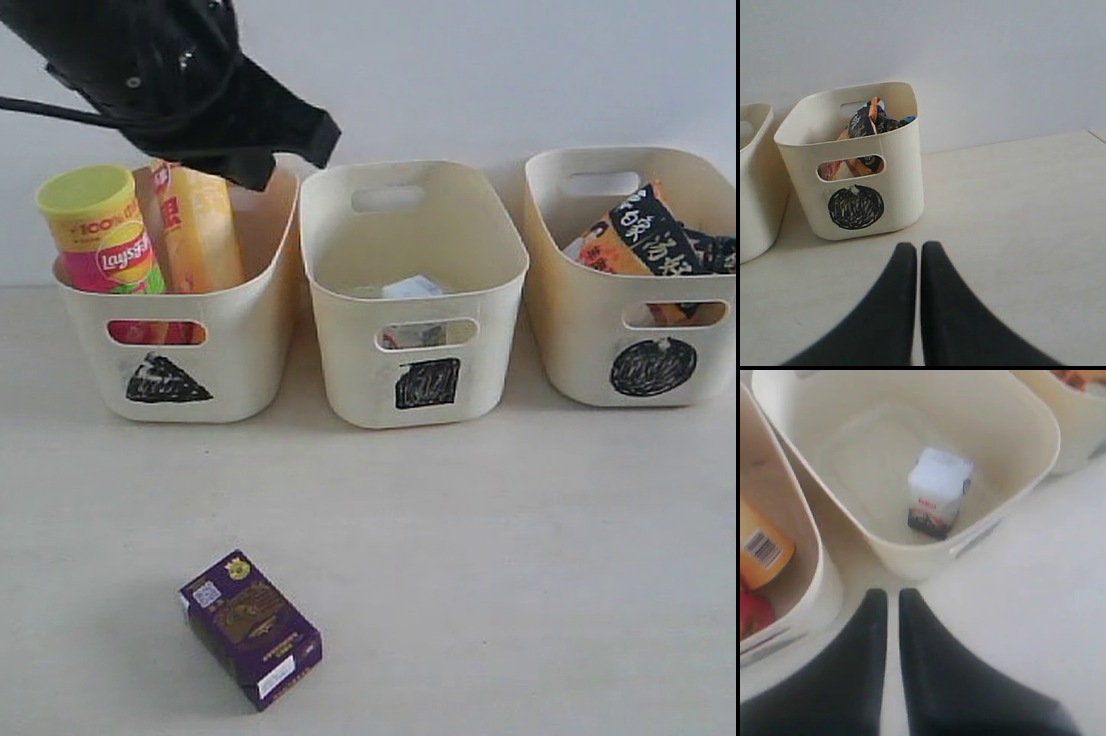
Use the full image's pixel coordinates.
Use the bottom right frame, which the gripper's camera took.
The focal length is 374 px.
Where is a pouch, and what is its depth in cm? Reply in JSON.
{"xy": [938, 492], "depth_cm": 32.5}
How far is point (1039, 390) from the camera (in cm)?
31.7
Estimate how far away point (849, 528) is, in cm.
42.8
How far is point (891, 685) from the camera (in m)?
0.37
